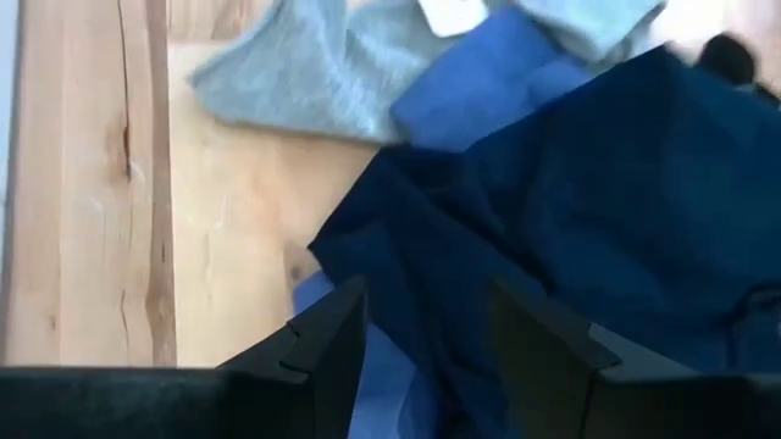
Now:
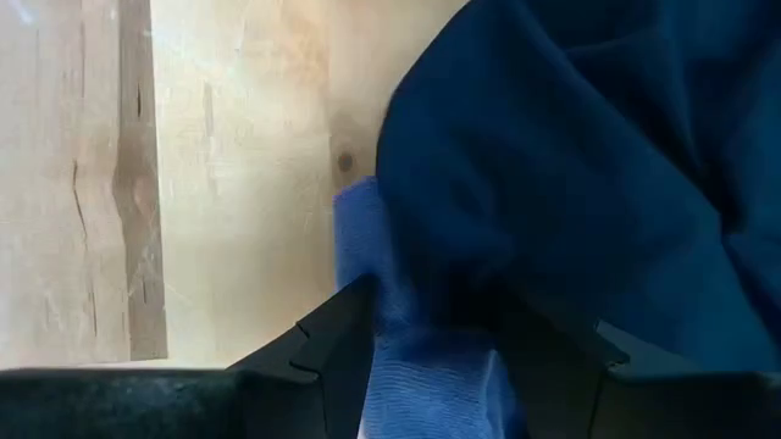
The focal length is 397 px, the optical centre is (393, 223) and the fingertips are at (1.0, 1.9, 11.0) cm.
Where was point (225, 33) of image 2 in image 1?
[216, 204]
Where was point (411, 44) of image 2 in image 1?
[333, 194]
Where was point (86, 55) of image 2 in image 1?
[132, 226]
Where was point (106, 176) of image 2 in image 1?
[142, 297]
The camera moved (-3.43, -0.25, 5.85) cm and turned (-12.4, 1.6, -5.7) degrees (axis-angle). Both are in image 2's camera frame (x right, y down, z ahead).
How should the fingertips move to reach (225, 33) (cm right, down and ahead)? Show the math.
Same point in image 1: (216, 204)
Lens distortion: small
Without the rotation = (216, 204) rotated by (12.4, -1.6, 5.7) degrees = (202, 95)
Parallax in y = 95 - 33 = 62 px
Pixels from centre = 95 - 223 = -128 px
Depth = (focal length * move down - pixels from centre * move ahead) / parallax = (397 * (-0.25) - (-128) * 5.85) / 62 = (-99.25 - (-748.8)) / 62 = 649.55 / 62 = 10.5 cm
Right of the camera = (x - centre x) * depth / focal length = (225 - 393) * 10.5 / 397 = -4.4 cm
Down from the camera = (y - centre y) * depth / focal length = (33 - 223) * 10.5 / 397 = -5.0 cm
From the fingertips = (right, down, depth) - fingertips = (-4.4, -5.0, 10.5) - (1.0, 1.9, 11.0) = (-5.4, -6.9, -0.5) cm
Between the fingers? no
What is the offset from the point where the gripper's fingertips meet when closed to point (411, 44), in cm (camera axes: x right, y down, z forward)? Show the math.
Same point in image 1: (333, 194)
Lens distortion: small
Without the rotation = (333, 194) rotated by (12.4, -1.6, 5.7) degrees = (327, 98)
Parallax in x = 327 - 411 = -84 px
Pixels from centre = 327 - 393 = -66 px
Depth = (focal length * move right - pixels from centre * move ahead) / parallax = (397 * (-3.43) - (-66) * 5.85) / (-84) = (-1361.71 - (-386.1)) / (-84) = -975.61 / (-84) = 11.6 cm
Right of the camera = (x - centre x) * depth / focal length = (411 - 393) * 11.6 / 397 = 0.5 cm
Down from the camera = (y - centre y) * depth / focal length = (44 - 223) * 11.6 / 397 = -5.2 cm
From the fingertips = (right, down, depth) - fingertips = (0.5, -5.2, 11.6) - (1.0, 1.9, 11.0) = (-0.5, -7.1, 0.6) cm
Between the fingers? no
